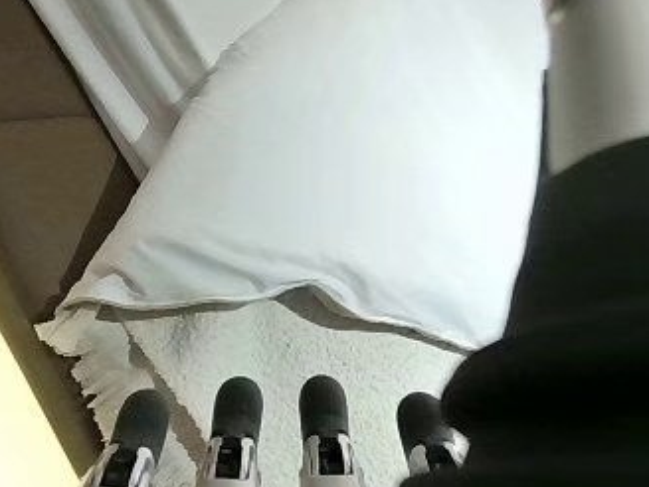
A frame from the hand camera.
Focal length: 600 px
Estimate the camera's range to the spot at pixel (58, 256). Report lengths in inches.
22
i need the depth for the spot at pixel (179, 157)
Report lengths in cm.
53
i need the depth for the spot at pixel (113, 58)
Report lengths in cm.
67
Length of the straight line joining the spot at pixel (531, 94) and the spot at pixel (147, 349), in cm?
90
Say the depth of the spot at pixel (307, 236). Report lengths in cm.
54
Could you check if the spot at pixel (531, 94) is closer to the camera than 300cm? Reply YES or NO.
YES
